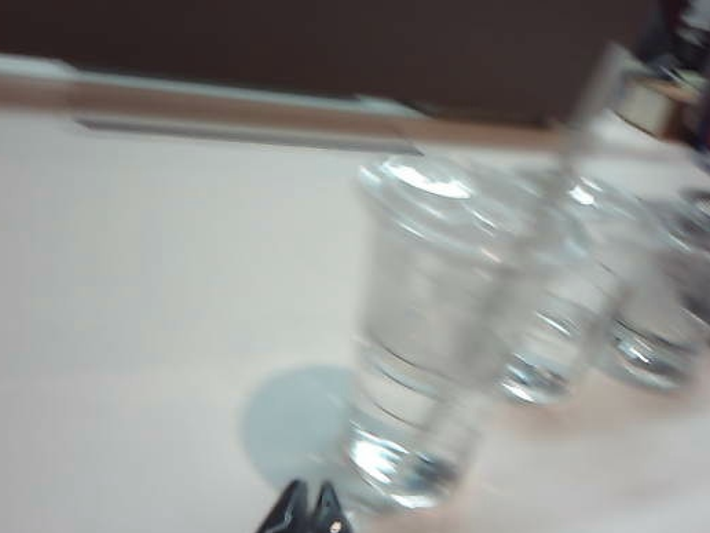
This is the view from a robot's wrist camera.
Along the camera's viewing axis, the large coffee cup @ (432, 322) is 26.3 centimetres out.
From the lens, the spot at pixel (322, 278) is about 46.6 centimetres away.
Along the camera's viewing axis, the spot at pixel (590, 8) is 86.6 centimetres out.
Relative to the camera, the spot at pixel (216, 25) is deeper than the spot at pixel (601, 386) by 28.9 centimetres.
